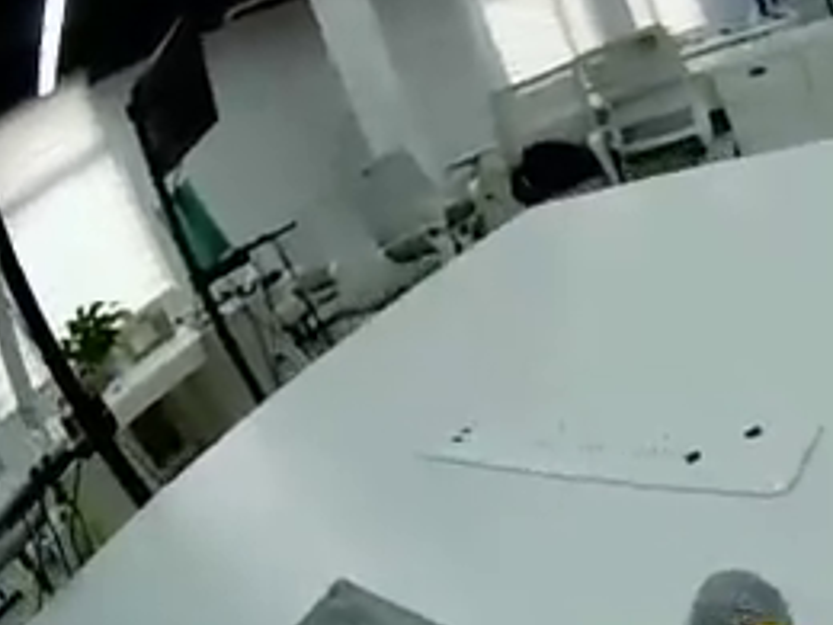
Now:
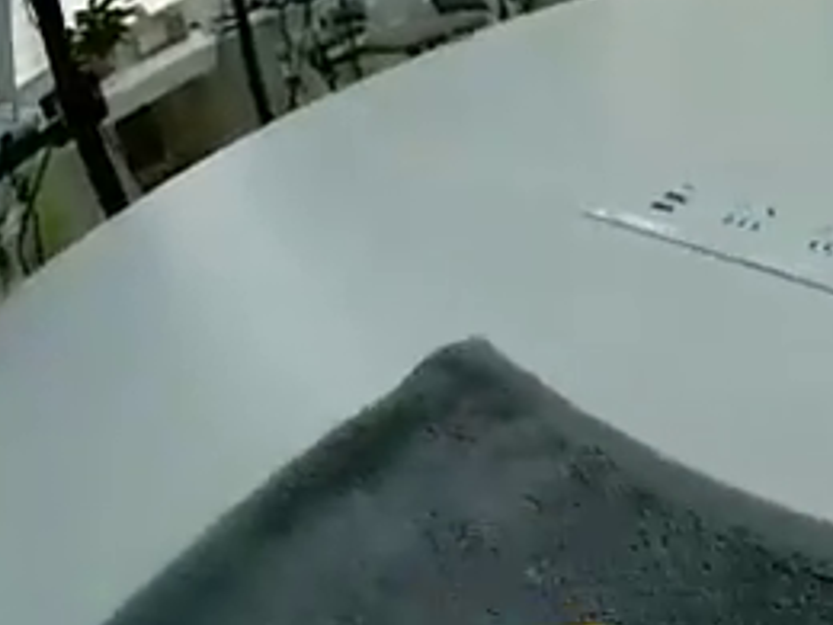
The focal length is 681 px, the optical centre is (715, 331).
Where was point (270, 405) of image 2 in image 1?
[244, 612]
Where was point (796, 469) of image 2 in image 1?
[477, 593]
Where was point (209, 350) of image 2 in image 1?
[211, 589]
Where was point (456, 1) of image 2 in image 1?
[410, 250]
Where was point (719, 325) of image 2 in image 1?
[464, 517]
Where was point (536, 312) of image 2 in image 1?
[376, 531]
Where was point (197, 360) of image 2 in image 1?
[204, 596]
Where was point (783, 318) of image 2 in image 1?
[499, 504]
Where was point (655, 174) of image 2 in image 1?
[461, 418]
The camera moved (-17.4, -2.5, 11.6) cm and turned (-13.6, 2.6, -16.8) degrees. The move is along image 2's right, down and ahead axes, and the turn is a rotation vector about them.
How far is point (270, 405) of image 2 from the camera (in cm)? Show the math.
Same point in image 1: (244, 612)
Lens distortion: too large to triangulate
Depth ≈ 22.4 cm
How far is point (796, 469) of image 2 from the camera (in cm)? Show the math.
Same point in image 1: (477, 593)
Lens distortion: too large to triangulate
Depth ≈ 19.2 cm
